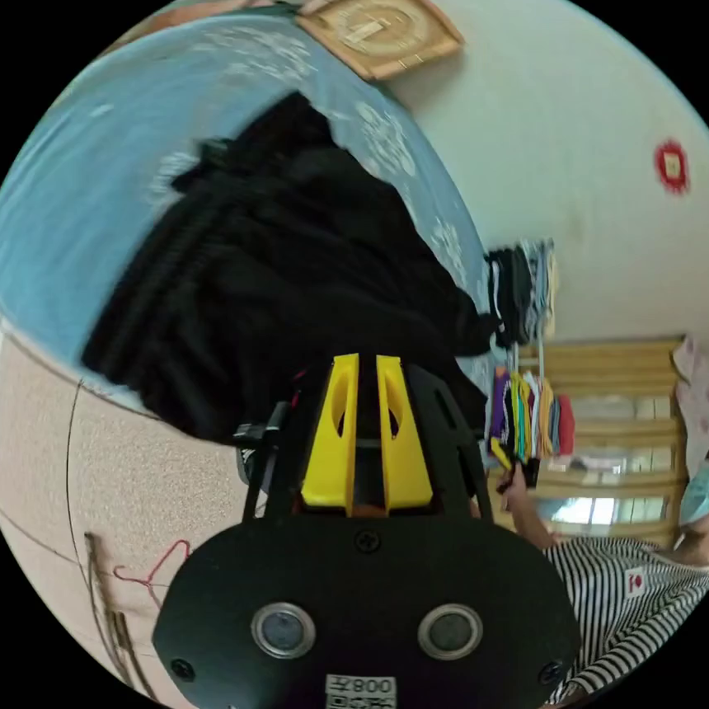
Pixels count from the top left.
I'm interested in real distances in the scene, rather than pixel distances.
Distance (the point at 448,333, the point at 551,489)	1.808 meters
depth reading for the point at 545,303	0.763 meters
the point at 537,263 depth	0.825 meters
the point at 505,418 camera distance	0.950 meters
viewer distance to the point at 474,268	0.896 meters
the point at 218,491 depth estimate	0.679 meters
